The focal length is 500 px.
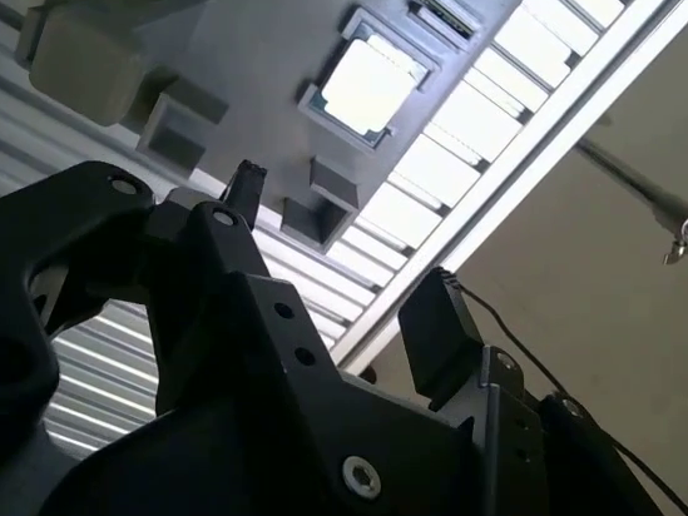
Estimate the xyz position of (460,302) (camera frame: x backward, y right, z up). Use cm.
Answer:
(-14.0, 3.3, -1.2)

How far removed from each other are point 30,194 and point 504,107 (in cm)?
28.7

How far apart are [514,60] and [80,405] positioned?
17.41 inches

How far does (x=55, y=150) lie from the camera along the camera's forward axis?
1.017 feet

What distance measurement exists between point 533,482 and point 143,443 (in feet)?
0.20

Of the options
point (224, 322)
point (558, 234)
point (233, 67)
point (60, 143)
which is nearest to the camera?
point (224, 322)

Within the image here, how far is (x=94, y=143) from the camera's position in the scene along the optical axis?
30.9 centimetres

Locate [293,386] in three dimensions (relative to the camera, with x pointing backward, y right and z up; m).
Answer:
(-0.070, -0.007, -0.018)

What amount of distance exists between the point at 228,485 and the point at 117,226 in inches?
2.13

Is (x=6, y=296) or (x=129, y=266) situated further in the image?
(x=129, y=266)

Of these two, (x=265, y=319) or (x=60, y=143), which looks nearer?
(x=265, y=319)

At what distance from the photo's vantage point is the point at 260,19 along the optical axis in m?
0.27

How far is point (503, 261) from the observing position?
135.7 centimetres

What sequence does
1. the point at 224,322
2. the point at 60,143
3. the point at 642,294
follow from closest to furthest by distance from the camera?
the point at 224,322, the point at 60,143, the point at 642,294

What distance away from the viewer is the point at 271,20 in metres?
0.27

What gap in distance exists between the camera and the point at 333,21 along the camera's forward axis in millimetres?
272

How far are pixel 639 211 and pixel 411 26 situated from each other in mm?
1243

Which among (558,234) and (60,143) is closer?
(60,143)

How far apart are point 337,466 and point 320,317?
12.98 inches

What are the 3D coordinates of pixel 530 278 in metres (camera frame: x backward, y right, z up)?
(-1.393, 0.519, -0.057)

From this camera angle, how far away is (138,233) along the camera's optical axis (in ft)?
0.32

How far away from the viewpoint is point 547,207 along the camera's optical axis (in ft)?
4.17

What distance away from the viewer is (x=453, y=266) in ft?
1.20
